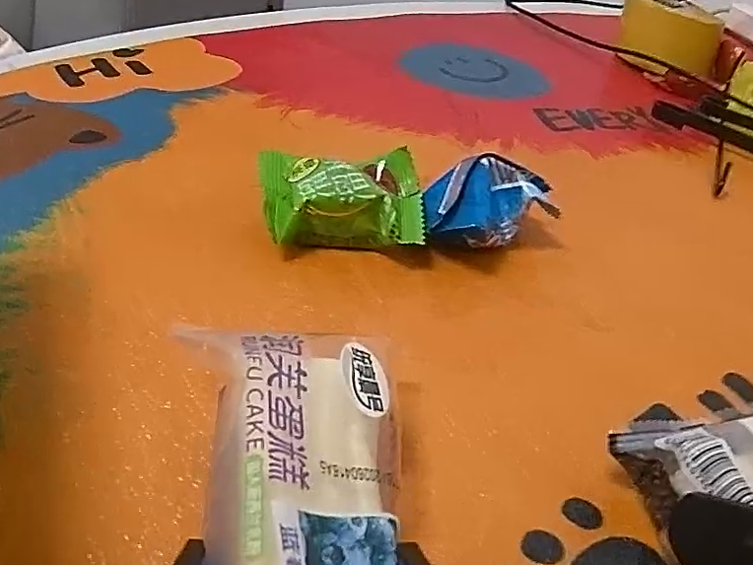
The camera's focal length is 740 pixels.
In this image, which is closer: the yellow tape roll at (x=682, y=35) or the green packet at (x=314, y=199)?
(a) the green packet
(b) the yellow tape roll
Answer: (a)
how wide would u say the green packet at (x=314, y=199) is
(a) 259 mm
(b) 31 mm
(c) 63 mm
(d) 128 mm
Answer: (b)
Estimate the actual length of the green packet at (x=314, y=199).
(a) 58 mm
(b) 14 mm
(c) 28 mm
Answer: (a)
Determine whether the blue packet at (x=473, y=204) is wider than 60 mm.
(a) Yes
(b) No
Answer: (b)
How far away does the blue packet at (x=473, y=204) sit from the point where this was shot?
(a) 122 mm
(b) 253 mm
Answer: (b)
